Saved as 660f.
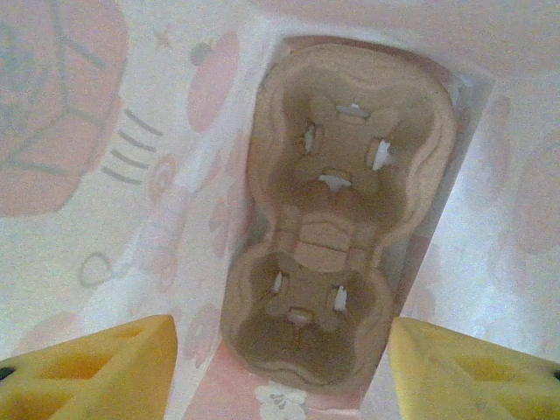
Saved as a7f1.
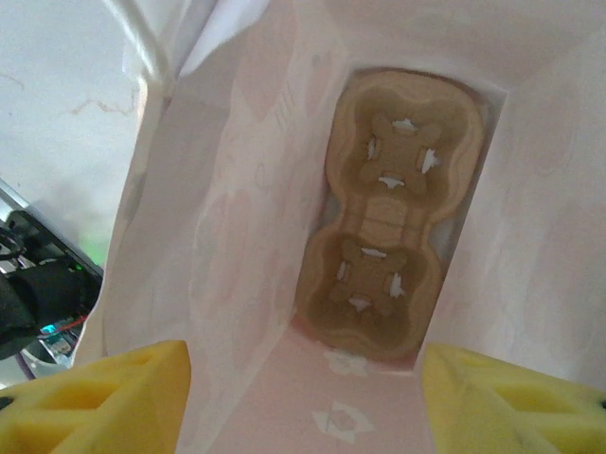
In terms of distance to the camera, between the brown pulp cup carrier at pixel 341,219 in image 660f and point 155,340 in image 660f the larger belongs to the brown pulp cup carrier at pixel 341,219 in image 660f.
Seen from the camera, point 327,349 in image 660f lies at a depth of 242 millimetres.
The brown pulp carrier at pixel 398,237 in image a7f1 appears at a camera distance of 283 millimetres.
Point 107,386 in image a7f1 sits 72 millimetres from the camera.
